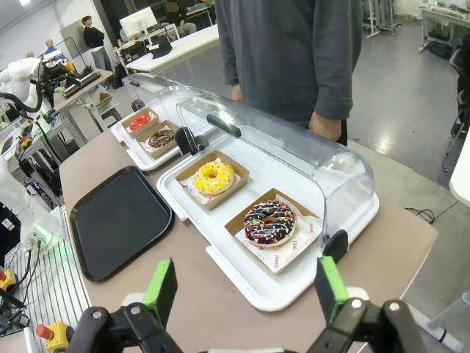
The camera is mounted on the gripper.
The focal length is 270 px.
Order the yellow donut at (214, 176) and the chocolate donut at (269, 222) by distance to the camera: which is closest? It looks like the chocolate donut is nearer.
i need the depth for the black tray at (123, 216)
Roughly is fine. 64 cm from the camera.
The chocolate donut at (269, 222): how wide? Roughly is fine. 9 cm or so.
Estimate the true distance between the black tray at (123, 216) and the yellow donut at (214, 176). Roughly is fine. 26 cm or so.
